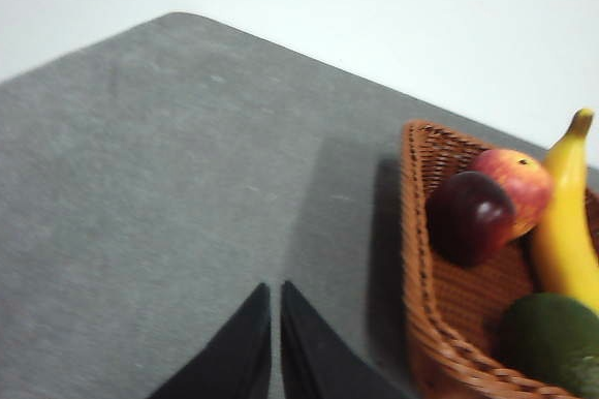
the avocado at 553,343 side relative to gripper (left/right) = Right
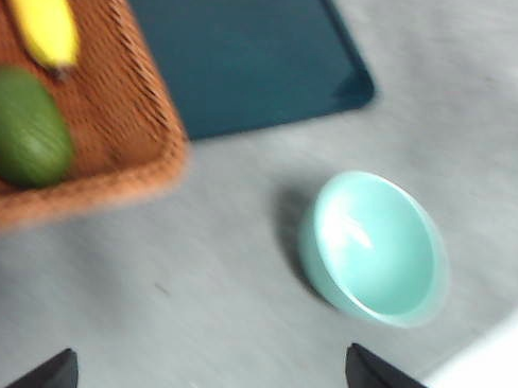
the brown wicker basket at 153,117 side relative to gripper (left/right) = Left
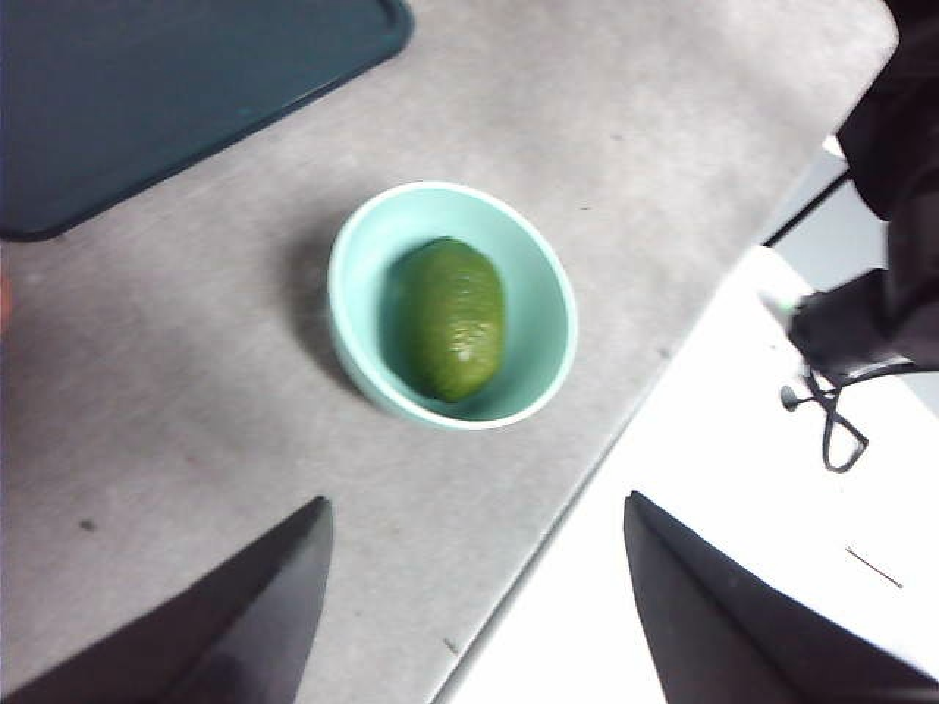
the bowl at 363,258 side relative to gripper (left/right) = Left
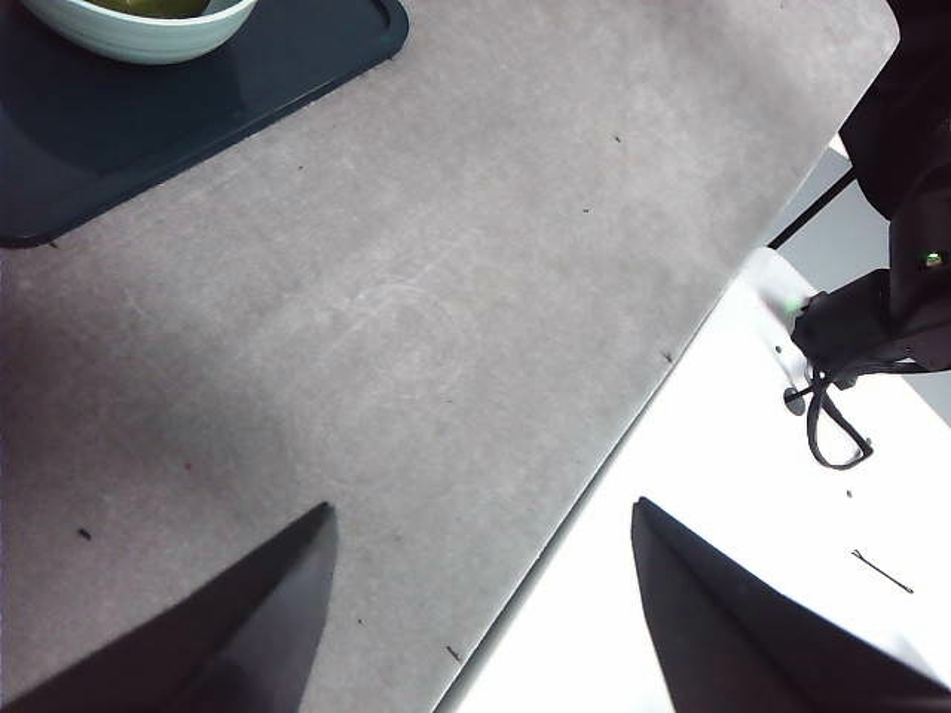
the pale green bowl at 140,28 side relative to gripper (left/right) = Left
